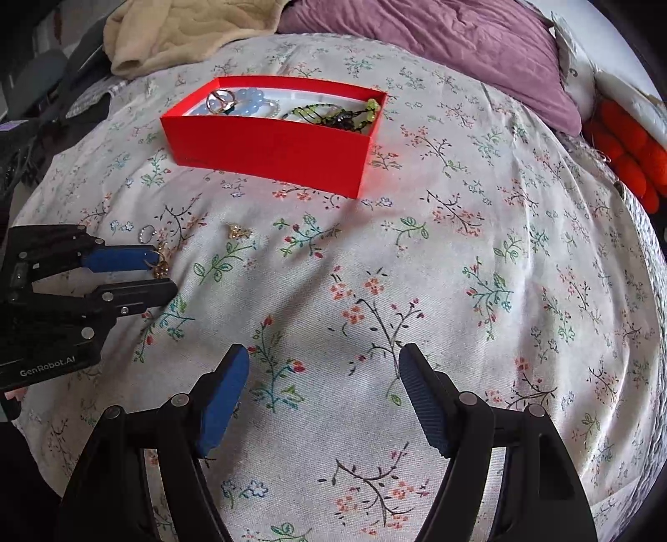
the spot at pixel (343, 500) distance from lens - 0.089 meters.
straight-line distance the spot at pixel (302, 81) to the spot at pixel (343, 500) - 0.310 meters.
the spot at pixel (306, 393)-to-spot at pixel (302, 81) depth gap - 0.069 meters.
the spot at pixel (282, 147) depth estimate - 0.163 meters.
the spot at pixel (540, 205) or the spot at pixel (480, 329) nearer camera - The spot at pixel (480, 329).
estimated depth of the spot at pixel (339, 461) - 0.100 meters.
